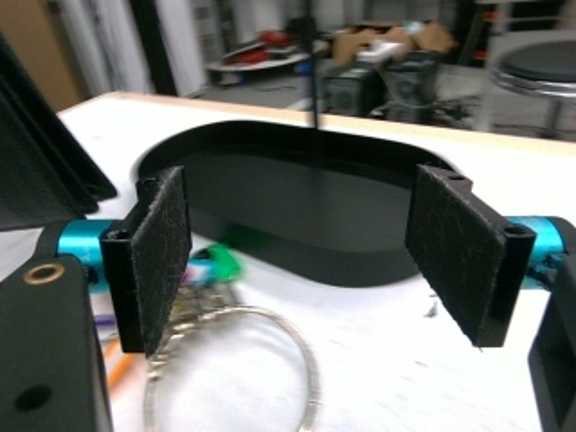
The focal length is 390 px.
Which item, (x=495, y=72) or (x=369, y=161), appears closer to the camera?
(x=369, y=161)

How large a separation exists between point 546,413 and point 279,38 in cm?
307.6

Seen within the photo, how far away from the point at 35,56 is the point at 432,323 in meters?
2.07

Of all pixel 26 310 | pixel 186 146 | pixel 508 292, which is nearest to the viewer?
pixel 26 310

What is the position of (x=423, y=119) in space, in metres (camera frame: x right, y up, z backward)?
(0.592, 0.421, -1.739)

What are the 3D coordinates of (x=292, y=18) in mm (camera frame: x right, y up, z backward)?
(36, 1688, -3342)

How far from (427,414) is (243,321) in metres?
0.11

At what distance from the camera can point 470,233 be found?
0.09 m

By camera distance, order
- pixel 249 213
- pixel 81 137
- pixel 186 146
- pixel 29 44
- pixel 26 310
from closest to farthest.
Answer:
pixel 26 310 → pixel 249 213 → pixel 186 146 → pixel 81 137 → pixel 29 44

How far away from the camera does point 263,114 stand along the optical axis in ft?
1.77

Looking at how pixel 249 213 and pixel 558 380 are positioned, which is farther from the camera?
pixel 249 213

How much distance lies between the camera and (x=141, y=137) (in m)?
0.51

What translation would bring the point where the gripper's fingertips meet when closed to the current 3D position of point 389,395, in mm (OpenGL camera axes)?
(46, -80, -77)

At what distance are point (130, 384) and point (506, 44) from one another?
169.0 cm

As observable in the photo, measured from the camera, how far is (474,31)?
7.995 ft

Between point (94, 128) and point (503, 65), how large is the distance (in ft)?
3.00

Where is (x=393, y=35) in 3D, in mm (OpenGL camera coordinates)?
(622, 1073, -2344)

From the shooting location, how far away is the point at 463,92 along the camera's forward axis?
6.999 ft

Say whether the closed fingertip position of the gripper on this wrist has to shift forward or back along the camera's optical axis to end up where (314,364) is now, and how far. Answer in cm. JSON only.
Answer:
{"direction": "forward", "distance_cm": 9.5}

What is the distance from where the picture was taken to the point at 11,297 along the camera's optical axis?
0.06 m

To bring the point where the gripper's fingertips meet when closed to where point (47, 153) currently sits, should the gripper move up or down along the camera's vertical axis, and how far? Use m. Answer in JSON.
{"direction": "up", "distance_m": 0.032}

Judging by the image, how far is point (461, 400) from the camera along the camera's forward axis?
18.4 cm

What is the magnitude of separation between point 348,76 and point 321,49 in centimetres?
162.4

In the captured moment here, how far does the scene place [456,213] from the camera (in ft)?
0.30

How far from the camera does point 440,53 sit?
69.10 inches

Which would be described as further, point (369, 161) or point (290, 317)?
point (369, 161)

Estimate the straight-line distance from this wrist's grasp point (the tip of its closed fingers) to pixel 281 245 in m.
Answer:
0.14
